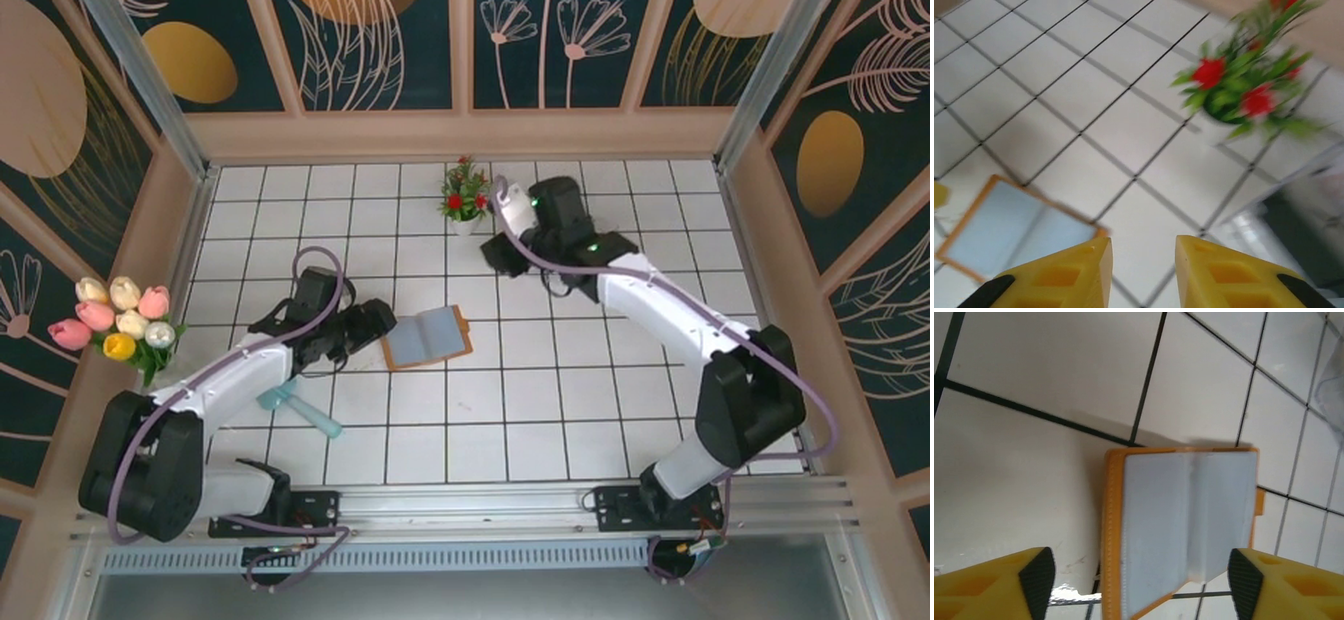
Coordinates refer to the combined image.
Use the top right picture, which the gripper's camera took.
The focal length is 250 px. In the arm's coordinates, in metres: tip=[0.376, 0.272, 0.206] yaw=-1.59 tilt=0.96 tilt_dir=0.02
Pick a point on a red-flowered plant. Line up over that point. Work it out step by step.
Red-flowered plant: pixel (1242, 90)
Where the gripper would land: (1153, 277)
Error right in the image: about 0.081 m
Error up in the image: about 0.136 m
Image right, in the arm's axes = (cos(yaw), sin(yaw)) = (cos(-1.59), sin(-1.59)) = (-0.019, -1.000)
Image up, in the arm's axes = (-sin(yaw), cos(yaw)) = (1.000, -0.019)
Move = error right * image right + error up * image up = 0.081 * (-0.019, -1.000) + 0.136 * (1.000, -0.019) = (0.134, -0.084) m
Target = tip + move = (0.376, 0.272) + (0.134, -0.084) = (0.510, 0.188) m
Length of the move = sqrt(0.134^2 + (-0.084)^2) = 0.158 m
Lined up already (within 0.02 m)? 0.158 >= 0.02, so no
